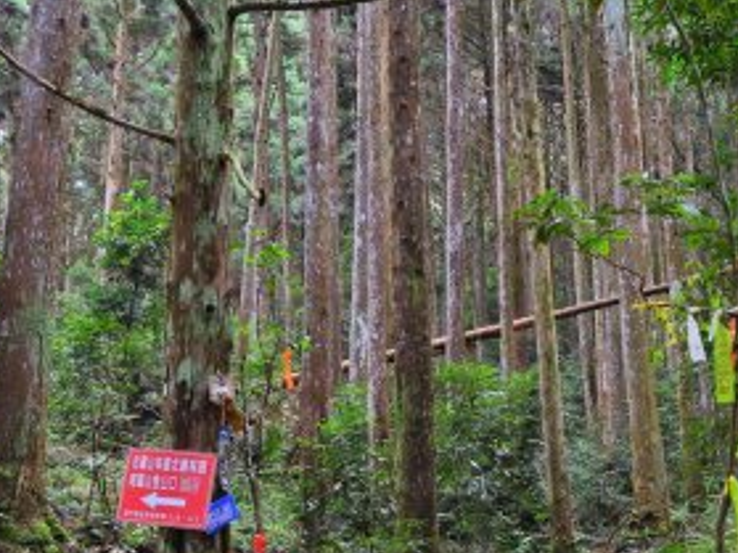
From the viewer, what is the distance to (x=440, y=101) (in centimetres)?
2576

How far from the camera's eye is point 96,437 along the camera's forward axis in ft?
27.6

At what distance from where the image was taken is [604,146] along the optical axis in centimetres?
1237

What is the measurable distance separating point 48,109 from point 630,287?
25.6 ft

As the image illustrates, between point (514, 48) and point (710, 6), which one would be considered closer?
point (710, 6)

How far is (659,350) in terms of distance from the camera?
4810 mm

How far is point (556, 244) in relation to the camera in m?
27.0

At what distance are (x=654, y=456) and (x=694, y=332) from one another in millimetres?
7384

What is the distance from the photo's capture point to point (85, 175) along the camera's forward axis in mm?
33291

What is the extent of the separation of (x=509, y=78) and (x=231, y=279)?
45.7ft

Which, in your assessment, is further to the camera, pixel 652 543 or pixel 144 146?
pixel 144 146

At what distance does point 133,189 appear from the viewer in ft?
33.2

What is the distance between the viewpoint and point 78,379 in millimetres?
9477

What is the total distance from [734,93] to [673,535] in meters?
7.03

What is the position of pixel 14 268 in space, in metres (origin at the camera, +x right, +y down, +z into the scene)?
(-3.09, -0.05, 8.02)

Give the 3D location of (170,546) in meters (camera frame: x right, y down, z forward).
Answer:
(-0.70, 0.96, 3.12)

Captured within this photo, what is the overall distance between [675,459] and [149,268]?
9670mm

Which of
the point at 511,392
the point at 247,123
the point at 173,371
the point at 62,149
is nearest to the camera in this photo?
the point at 173,371

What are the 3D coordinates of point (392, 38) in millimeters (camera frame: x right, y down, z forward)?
(199, -1822, 7073)

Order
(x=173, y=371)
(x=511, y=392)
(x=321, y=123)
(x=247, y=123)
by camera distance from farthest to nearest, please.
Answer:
(x=247, y=123) → (x=321, y=123) → (x=511, y=392) → (x=173, y=371)

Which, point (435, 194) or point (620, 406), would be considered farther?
point (435, 194)

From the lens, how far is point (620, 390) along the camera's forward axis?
16.2m

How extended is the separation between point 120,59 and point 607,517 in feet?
50.4
